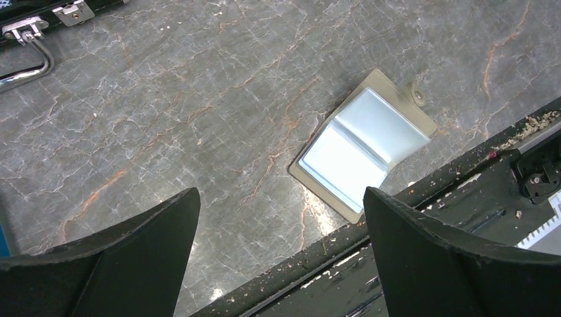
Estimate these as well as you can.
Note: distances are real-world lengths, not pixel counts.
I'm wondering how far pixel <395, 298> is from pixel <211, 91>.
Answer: approx. 27 centimeters
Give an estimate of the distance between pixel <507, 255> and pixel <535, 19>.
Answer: approx. 55 centimeters
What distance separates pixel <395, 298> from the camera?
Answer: approx. 11 centimeters
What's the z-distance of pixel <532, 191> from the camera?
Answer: approx. 39 centimeters
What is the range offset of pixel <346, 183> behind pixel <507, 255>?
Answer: approx. 27 centimeters
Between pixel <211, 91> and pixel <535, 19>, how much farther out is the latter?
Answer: approx. 12 centimeters
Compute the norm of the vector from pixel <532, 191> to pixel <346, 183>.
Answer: approx. 28 centimeters
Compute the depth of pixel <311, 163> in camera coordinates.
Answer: approx. 33 centimeters
